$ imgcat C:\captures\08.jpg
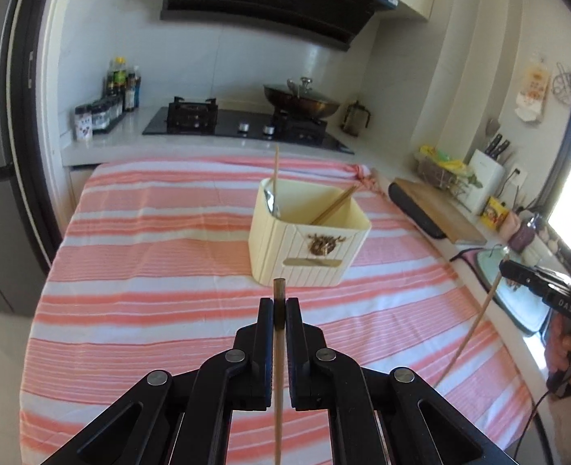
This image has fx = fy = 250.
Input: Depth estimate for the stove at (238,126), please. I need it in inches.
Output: Approx. 30.4 in
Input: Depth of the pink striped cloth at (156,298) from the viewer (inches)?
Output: Approx. 12.2 in
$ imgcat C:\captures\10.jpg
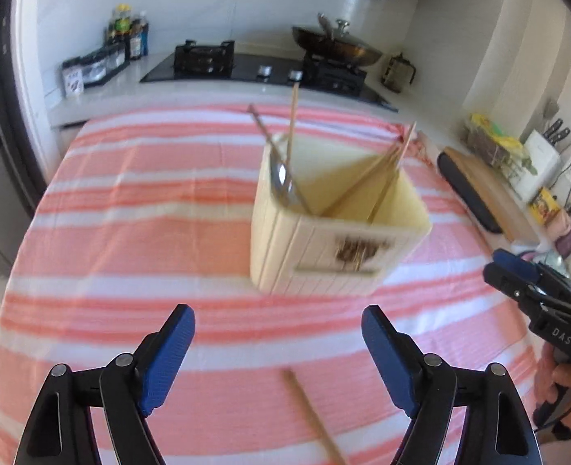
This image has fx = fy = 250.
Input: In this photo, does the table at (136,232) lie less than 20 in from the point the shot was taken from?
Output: Yes
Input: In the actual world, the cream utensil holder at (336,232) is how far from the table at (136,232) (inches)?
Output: Approx. 9.4 in
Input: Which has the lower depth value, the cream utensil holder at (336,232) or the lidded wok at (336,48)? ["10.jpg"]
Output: The cream utensil holder
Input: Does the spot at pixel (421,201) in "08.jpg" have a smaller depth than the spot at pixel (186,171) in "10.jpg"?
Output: No
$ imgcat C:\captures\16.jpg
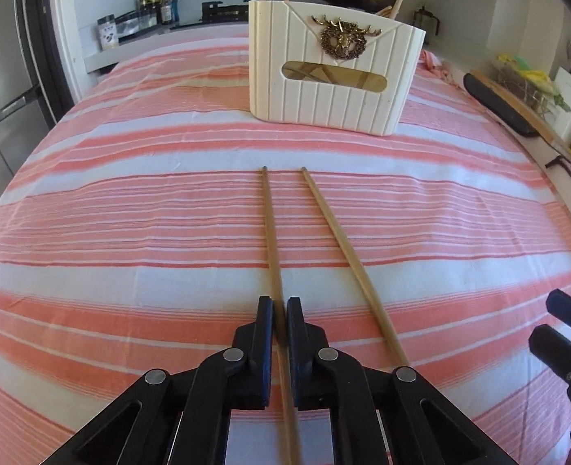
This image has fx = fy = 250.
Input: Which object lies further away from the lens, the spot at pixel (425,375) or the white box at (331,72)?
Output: The white box at (331,72)
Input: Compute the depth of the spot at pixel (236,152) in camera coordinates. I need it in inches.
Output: Approx. 7.7 in
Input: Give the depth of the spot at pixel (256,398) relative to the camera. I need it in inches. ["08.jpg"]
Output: Approx. 2.4 in
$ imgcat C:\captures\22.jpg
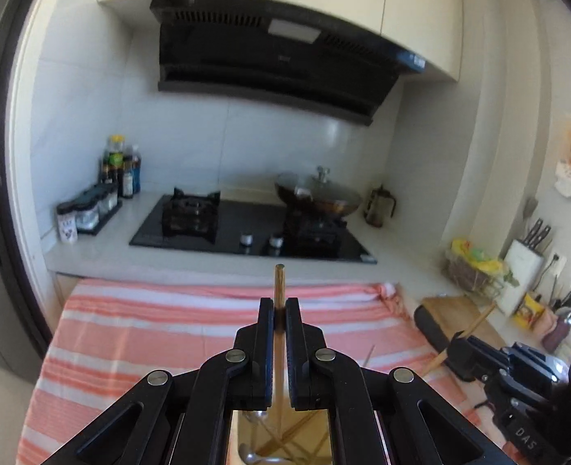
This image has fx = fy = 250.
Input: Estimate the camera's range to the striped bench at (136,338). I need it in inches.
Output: Approx. 15.3 in
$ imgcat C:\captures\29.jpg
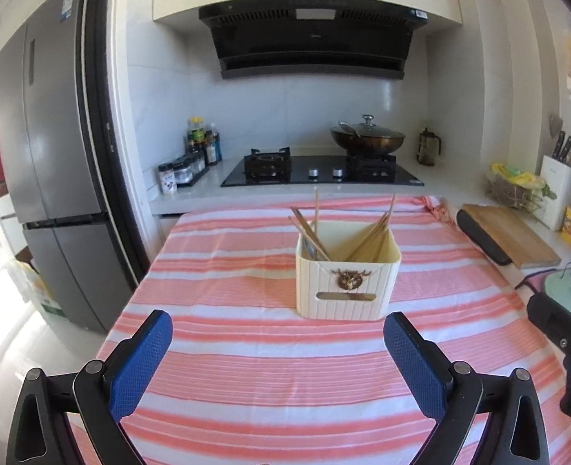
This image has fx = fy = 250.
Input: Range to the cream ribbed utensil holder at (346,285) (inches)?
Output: Approx. 14.1 in
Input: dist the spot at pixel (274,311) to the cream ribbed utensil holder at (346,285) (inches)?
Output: Approx. 5.6 in
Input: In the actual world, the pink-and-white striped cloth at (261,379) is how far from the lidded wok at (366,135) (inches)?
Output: Approx. 32.3 in
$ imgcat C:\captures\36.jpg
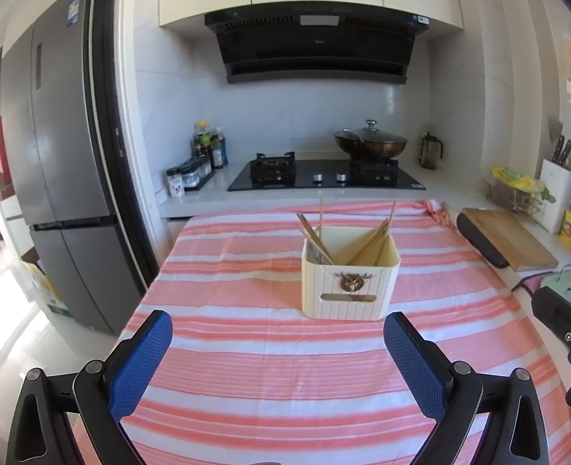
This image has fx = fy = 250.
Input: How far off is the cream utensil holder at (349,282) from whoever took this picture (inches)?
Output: Approx. 14.9 in
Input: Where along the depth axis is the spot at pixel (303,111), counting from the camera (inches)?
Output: Approx. 46.4 in
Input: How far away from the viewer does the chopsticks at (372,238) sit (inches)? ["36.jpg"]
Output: Approx. 18.0 in
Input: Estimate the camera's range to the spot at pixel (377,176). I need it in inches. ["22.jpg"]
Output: Approx. 46.3 in
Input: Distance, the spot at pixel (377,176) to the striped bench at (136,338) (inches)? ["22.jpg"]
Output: Approx. 46.5 in
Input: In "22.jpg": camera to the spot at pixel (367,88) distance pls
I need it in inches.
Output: Approx. 32.7 in
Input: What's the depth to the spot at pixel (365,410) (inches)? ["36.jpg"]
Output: Approx. 10.7 in
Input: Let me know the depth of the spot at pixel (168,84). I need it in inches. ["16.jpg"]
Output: Approx. 11.7 in
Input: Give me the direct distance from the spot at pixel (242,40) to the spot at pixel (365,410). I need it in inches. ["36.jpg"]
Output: Approx. 49.3 in
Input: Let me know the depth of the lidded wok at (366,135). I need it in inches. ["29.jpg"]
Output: Approx. 32.4 in
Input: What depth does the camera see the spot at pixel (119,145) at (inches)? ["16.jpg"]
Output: Approx. 8.0 in
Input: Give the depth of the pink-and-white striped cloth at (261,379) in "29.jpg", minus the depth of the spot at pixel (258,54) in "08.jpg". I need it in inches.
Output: -25.9 in
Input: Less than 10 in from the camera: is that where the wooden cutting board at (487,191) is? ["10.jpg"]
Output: No
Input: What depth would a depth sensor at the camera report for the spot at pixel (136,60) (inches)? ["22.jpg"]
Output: Approx. 28.3 in
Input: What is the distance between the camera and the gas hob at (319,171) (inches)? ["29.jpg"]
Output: Approx. 37.9 in
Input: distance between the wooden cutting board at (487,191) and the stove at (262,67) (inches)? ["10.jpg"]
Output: Approx. 25.2 in
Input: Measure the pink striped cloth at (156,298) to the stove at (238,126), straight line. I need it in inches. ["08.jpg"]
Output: Approx. 25.2 in
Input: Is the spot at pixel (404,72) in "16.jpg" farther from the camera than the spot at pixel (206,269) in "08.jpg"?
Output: No
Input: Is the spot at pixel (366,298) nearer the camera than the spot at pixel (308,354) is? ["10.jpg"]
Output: No
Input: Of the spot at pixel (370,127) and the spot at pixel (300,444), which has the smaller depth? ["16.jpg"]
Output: The spot at pixel (300,444)
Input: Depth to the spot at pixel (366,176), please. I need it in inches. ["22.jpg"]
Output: Approx. 45.9 in
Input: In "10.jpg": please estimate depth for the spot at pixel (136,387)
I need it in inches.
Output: Approx. 2.3 in
